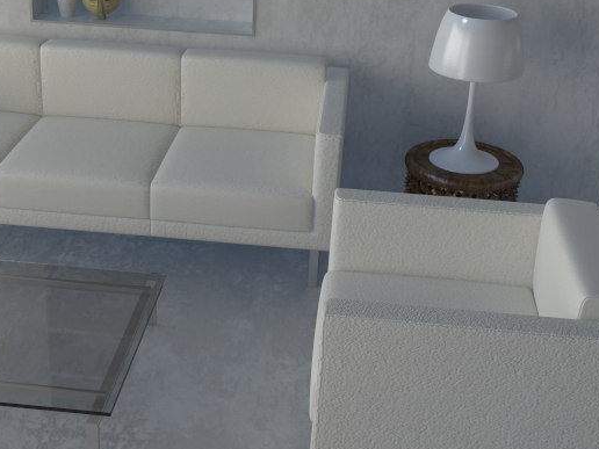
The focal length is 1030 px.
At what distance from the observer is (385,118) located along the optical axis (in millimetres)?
4287

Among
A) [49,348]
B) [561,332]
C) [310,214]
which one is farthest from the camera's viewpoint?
[310,214]

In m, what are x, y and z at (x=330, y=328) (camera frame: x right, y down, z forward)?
(0.07, 0.24, 2.39)

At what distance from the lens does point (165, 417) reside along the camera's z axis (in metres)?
2.97

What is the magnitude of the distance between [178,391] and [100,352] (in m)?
0.30

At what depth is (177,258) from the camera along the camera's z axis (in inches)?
152

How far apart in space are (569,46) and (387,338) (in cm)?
215

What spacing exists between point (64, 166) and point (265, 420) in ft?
4.11

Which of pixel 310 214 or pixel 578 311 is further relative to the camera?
pixel 310 214

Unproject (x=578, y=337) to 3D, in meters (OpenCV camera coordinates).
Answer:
(0.63, 0.25, 2.36)

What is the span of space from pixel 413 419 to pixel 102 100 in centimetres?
215

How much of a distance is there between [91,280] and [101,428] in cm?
56

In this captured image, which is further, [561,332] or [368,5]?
[368,5]

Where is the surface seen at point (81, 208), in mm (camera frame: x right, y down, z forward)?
(-771, -58, 3621)

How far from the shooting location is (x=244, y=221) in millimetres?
3595

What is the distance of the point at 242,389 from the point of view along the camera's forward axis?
3120 mm

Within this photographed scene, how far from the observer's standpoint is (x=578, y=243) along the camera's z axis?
264 centimetres

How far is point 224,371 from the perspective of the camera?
3.20 meters

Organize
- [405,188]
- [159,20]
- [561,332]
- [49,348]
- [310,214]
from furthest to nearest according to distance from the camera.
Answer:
[159,20] → [405,188] → [310,214] → [49,348] → [561,332]

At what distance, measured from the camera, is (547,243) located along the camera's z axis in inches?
110

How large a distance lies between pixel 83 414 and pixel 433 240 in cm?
113

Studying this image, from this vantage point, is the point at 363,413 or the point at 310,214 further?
the point at 310,214

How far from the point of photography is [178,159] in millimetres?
3753
